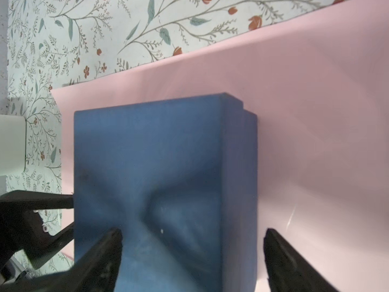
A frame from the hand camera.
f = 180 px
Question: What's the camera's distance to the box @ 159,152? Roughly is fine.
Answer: 10 centimeters

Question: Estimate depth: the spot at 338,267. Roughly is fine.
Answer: 12 centimeters

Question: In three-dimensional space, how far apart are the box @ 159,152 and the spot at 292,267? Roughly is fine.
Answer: 7 centimeters

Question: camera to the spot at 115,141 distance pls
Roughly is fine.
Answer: 12 centimeters

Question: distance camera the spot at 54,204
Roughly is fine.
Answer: 16 centimeters

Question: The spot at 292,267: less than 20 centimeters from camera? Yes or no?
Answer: yes

